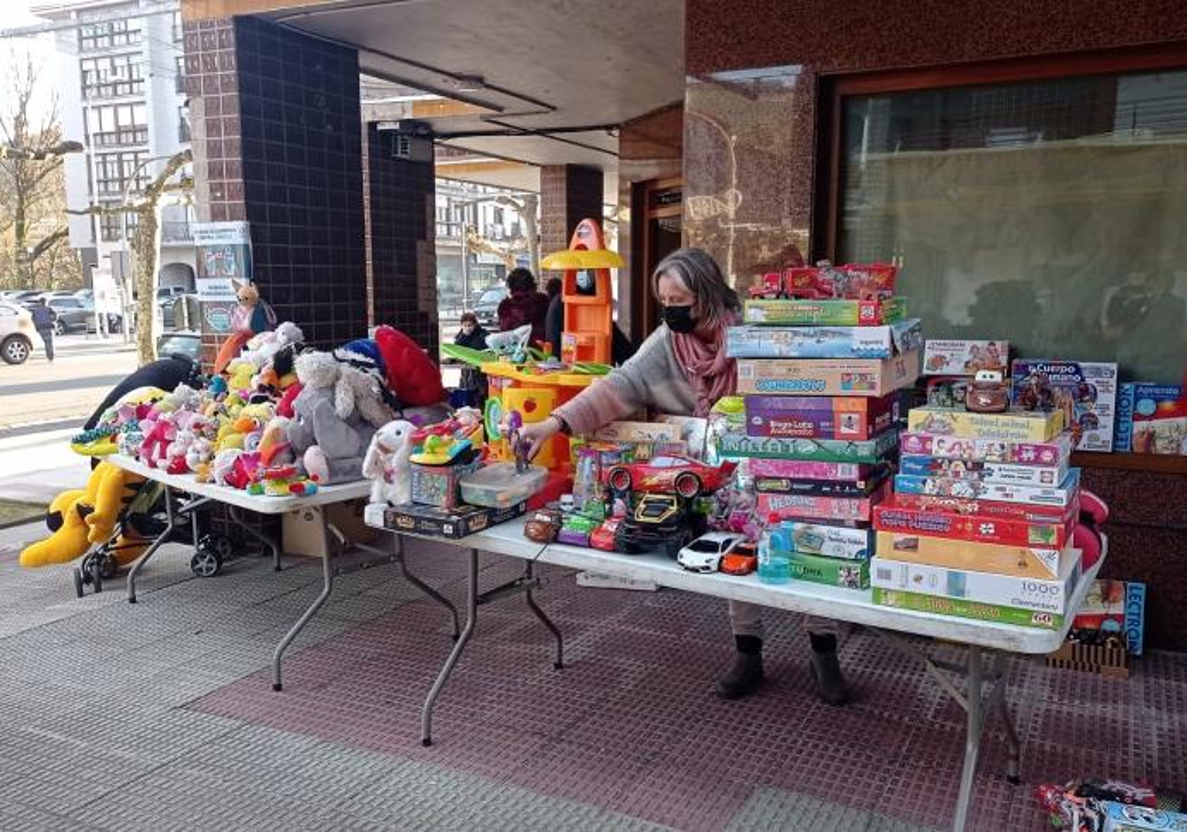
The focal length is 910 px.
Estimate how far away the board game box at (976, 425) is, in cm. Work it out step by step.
Opposite edges: (907, 421), (1063, 428)
Real span ≈ 38.4 cm
Span in pixels = √((1063 - 907)² + (428 - 421)²) = 156 px
Distance from the camera = focal length · real span / span in pixels = 910 · 38.4 / 156 = 224.0 cm
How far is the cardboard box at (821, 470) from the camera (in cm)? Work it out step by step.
Opposite edges: (746, 463), (879, 468)
Real span ≈ 36.5 cm
Span in pixels = √((879 - 746)² + (468 - 463)²) = 133 px
Distance from the camera = focal length · real span / span in pixels = 910 · 36.5 / 133 = 249.7 cm
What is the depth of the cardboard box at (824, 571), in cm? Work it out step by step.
Opposite edges: (789, 567), (869, 575)
Real span ≈ 21.4 cm
Span in pixels = √((869 - 789)² + (575 - 567)²) = 80 px
Distance from the camera = focal length · real span / span in pixels = 910 · 21.4 / 80 = 243.4 cm
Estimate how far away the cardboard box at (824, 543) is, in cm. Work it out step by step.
Opposite edges: (776, 528), (872, 538)
Real span ≈ 25.9 cm
Span in pixels = √((872 - 776)² + (538 - 528)²) = 97 px
Distance from the camera = focal length · real span / span in pixels = 910 · 25.9 / 97 = 243.0 cm
